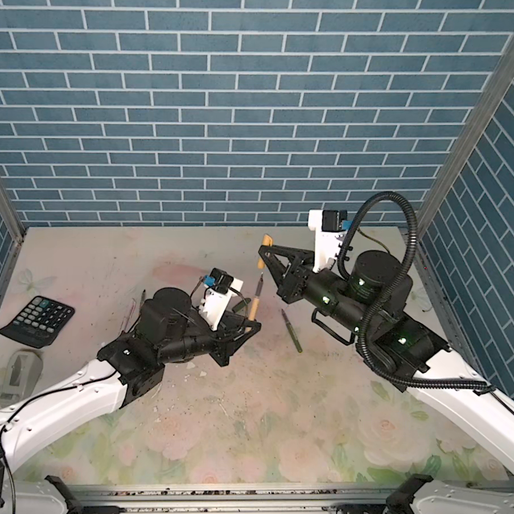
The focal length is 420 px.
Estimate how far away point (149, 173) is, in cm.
111.9
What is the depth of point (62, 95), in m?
0.95
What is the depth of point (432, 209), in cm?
120.6
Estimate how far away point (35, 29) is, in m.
0.85
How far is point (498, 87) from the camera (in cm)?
91.6
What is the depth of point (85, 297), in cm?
108.5
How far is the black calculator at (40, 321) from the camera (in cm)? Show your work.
Actual span ≈ 13.1 cm
Endpoints: (20, 341), (59, 301)
Apparent span = √((59 - 20)² + (341 - 301)²) = 56 px
Distance from the camera = focal length · actual span / apparent span = 420 · 13.1 / 56 = 98.2 cm
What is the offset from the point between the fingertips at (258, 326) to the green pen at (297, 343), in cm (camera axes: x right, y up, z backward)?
12.6, -7.6, -25.6
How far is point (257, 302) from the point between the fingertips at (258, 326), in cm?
5.0
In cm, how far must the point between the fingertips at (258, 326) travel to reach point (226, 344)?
10.3
